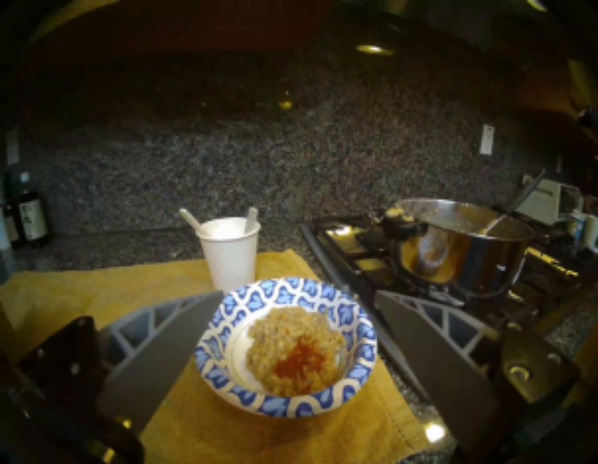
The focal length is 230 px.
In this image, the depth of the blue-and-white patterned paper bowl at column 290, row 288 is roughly 304 mm.
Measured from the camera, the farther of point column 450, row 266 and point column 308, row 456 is point column 450, row 266.
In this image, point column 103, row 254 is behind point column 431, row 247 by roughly 184 mm.
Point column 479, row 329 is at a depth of 62 mm.
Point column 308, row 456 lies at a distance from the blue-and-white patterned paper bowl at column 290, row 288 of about 187 mm.
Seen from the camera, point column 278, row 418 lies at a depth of 174 mm.
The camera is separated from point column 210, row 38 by 419 mm.
